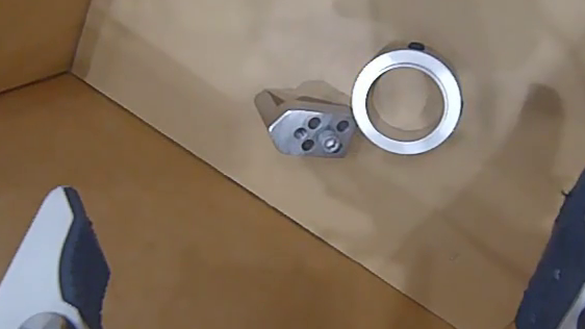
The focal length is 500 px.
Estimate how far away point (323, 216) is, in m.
0.28
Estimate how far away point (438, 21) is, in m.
0.22
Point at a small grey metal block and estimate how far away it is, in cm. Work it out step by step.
Position in the image: (303, 127)
Endpoints: (262, 119), (353, 135)
Apparent size = sqrt((353 - 262)^2 + (135 - 119)^2) = 92 px
Real size: about 4.5 cm
Distance from the camera = focal length * real size / apparent size = 500 * 4.5 / 92 = 24.5 cm
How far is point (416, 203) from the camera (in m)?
0.26
